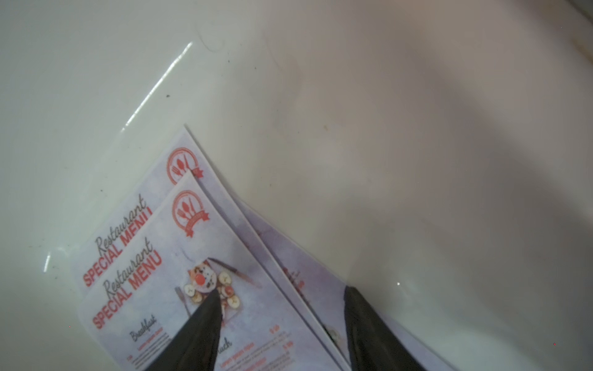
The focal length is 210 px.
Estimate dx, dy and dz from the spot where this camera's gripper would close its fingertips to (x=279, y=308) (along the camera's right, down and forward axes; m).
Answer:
(-0.008, 0.011, 0.015)

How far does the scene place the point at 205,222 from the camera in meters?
0.112

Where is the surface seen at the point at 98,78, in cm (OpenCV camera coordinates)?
(-10.1, -5.2, 11.2)

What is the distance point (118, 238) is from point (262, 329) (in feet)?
0.324

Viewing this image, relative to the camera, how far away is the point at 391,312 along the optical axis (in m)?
0.094

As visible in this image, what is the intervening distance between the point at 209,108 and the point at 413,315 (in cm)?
12.9

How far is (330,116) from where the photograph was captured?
0.089m

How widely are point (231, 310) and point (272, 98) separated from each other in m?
0.108

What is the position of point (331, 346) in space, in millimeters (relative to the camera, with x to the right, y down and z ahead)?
(24, 77, 105)

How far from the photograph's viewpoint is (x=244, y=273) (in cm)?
11.2

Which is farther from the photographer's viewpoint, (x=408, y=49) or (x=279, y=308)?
(x=279, y=308)

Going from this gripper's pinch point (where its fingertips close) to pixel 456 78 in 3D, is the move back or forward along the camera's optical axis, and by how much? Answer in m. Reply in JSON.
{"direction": "back", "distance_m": 0.018}

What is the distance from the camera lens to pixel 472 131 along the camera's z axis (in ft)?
0.253

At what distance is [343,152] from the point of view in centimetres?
8.9

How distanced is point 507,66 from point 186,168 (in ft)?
0.455

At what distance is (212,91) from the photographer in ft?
0.329

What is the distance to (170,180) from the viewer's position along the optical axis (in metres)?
0.113

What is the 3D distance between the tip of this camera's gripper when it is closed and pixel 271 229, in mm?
33

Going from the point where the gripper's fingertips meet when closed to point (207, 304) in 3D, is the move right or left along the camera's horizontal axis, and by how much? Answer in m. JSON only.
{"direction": "left", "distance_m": 0.036}

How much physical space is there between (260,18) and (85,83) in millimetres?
103

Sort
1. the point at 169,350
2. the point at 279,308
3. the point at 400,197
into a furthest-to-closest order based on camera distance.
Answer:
1. the point at 279,308
2. the point at 400,197
3. the point at 169,350

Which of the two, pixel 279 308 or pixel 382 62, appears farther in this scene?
pixel 279 308

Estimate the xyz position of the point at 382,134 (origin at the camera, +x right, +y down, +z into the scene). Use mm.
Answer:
(41, -19, 85)

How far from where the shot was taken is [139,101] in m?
0.110

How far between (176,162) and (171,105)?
2.7 cm

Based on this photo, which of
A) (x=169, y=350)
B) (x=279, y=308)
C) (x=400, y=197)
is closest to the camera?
(x=169, y=350)

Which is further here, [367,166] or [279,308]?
[279,308]
